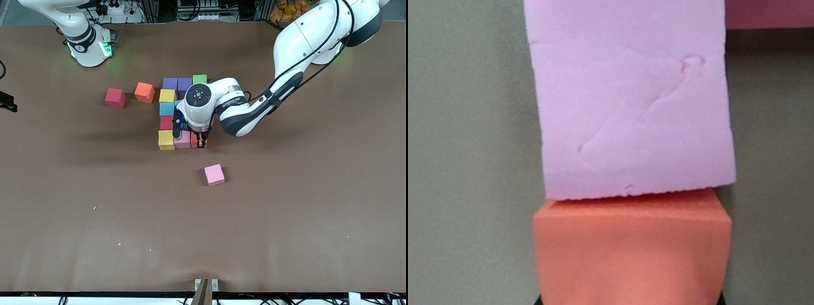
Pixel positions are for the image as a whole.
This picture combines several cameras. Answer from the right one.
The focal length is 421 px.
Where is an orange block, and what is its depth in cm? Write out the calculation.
Pixel: (631, 297)
Opposite edges: (543, 300), (716, 304)
Apparent span = sqrt((716 - 543)^2 + (304 - 300)^2) = 173 px
Actual span: about 5.5 cm
Depth = focal length * actual span / apparent span = 421 * 5.5 / 173 = 13.4 cm
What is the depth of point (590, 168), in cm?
12.8
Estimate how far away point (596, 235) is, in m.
0.13
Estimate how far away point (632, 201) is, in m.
0.14
